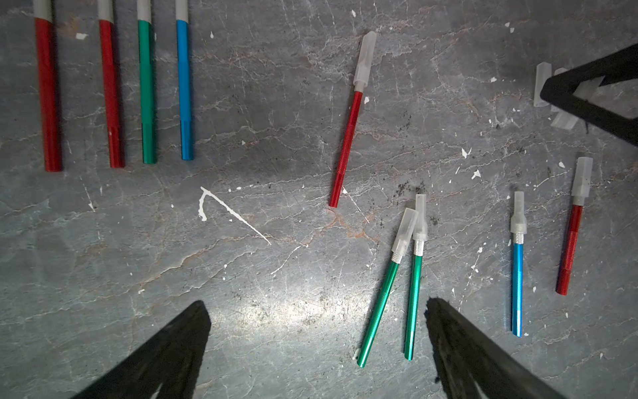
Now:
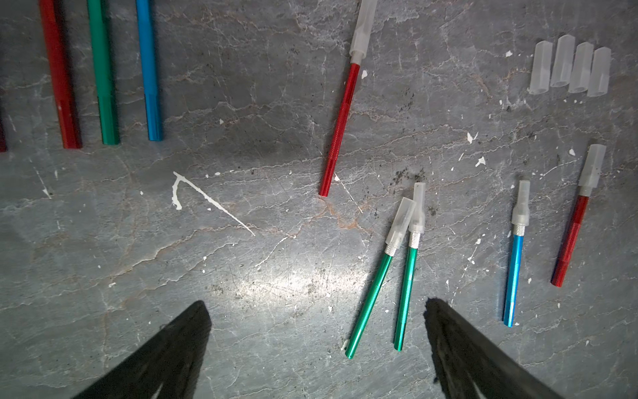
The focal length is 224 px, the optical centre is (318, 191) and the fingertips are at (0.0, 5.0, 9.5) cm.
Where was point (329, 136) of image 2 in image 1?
[336, 153]
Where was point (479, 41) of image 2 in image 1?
[466, 69]
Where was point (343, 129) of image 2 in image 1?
[349, 147]
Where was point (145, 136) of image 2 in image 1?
[178, 156]
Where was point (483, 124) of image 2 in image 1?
[475, 141]
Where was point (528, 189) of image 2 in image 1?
[523, 199]
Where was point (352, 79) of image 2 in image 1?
[356, 105]
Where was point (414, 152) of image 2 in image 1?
[414, 166]
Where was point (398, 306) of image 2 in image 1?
[407, 314]
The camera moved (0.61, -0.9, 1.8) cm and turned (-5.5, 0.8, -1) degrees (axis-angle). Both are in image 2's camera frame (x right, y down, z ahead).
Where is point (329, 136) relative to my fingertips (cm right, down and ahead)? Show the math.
In image 1: (336, 153)
Lens distortion: small
Without the rotation = (336, 153) rotated by (5.5, -0.8, 1) degrees = (334, 131)
Parallax in x = 334 - 329 = 5 px, too small to triangulate
Depth ≈ 17.4 cm
Right of the camera ≈ 0.8 cm
Down from the camera ≈ -4.0 cm
From the fingertips = (right, down, depth) - fingertips = (0.8, -4.0, 17.4) - (0.0, 5.0, 9.5) = (0.8, -9.0, 7.9) cm
Between the fingers? no
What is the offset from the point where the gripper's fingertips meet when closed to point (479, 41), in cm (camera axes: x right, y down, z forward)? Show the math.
In image 1: (466, 69)
Lens distortion: small
Without the rotation = (466, 69) rotated by (5.5, -0.8, 1) degrees = (473, 44)
Parallax in x = 473 - 479 = -6 px, too small to triangulate
Depth ≈ 19.0 cm
Right of the camera ≈ 13.7 cm
Down from the camera ≈ -11.9 cm
From the fingertips = (right, down, depth) - fingertips = (13.7, -11.9, 19.0) - (0.0, 5.0, 9.5) = (13.7, -16.9, 9.5) cm
Between the fingers? no
